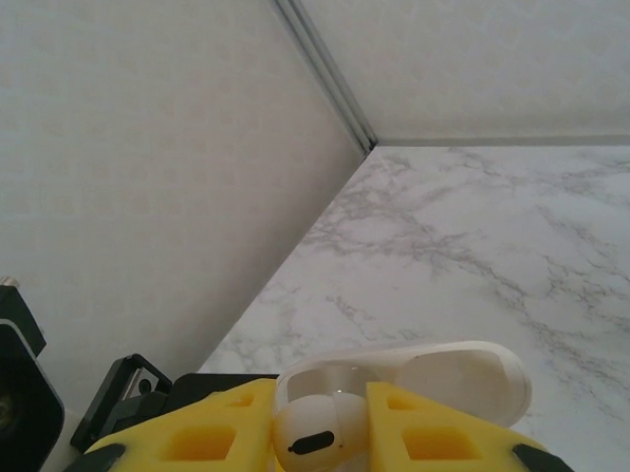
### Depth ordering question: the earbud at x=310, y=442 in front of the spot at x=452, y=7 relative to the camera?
yes

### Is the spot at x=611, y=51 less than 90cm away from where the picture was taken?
yes

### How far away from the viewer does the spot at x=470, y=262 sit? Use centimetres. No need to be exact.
51cm

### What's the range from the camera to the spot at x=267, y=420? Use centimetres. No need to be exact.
8cm

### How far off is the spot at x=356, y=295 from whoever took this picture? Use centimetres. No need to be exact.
58cm

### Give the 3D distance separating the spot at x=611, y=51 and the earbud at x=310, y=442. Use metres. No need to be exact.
0.57m

